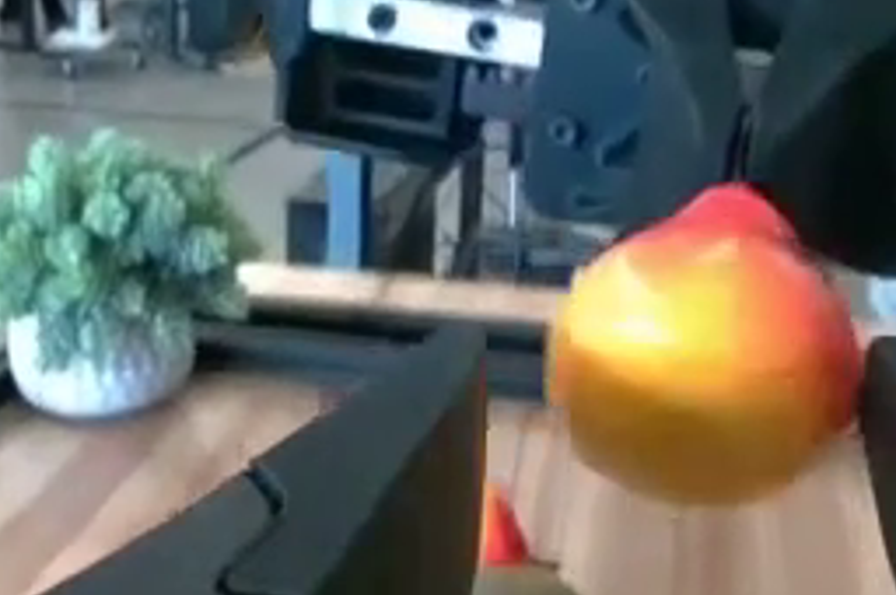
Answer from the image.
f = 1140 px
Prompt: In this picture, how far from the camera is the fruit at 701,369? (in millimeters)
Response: 110

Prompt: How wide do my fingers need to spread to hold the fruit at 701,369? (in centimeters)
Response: 3.1

